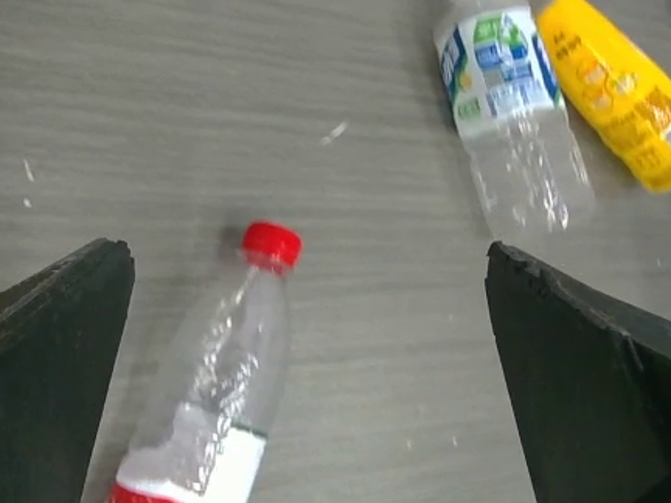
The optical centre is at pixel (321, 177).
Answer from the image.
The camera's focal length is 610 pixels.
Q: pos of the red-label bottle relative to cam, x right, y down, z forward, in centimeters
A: [-5.4, 11.5, 28.1]
